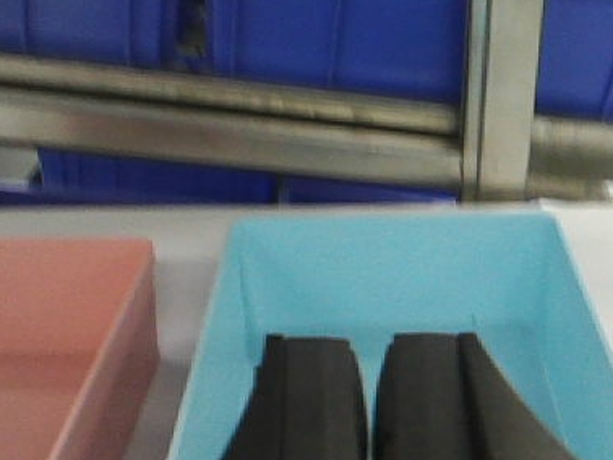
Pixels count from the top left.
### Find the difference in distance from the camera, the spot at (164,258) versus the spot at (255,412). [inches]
23.3 inches

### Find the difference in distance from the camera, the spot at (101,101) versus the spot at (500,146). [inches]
4.0 inches

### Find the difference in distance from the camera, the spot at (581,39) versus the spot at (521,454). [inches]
23.6 inches

